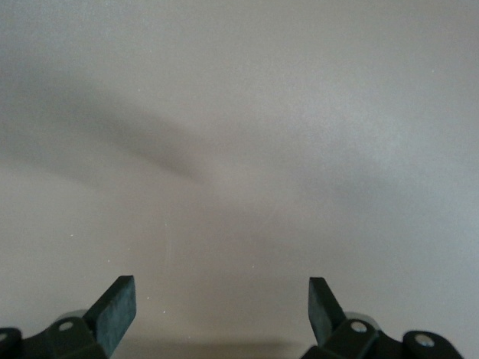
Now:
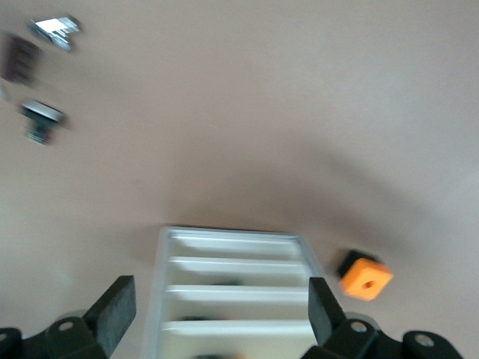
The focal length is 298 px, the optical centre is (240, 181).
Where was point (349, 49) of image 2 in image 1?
[374, 192]
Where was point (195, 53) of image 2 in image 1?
[123, 220]
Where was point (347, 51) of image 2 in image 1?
[370, 196]
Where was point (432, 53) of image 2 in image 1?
out of view
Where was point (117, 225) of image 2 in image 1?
out of view
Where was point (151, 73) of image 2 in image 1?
[53, 251]
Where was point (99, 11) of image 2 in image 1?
out of view
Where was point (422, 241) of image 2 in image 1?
out of view
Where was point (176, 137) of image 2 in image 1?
hidden
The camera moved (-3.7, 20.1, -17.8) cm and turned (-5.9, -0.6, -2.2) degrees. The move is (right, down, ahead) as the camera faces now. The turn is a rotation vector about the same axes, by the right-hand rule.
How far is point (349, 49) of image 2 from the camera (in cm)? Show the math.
In image 1: (374, 192)
Lens distortion: small
With the camera's turn undone = (374, 192) rotated by (5.9, 0.6, 2.2) degrees = (378, 166)
Shift in y = 166 − 49 = 117 px
Pixels from centre = 166 − 181 = -15 px
Depth = (focal length × move down − pixels from centre × move ahead) ÷ shift = (298 × 20.1 − (-15) × (-17.8)) ÷ 117 = (5989.8 − 267) ÷ 117 = 5722.8 ÷ 117 = 48.9 cm
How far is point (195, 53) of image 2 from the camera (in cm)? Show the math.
In image 1: (123, 220)
Lens distortion: small
With the camera's turn undone = (123, 220) rotated by (5.9, 0.6, 2.2) degrees = (127, 185)
Shift in y = 185 − 53 = 132 px
Pixels from centre = 185 − 181 = 4 px
Depth = (focal length × move down − pixels from centre × move ahead) ÷ shift = (298 × 20.1 − 4 × (-17.8)) ÷ 132 = (5989.8 − (-71.2)) ÷ 132 = 6061 ÷ 132 = 45.9 cm
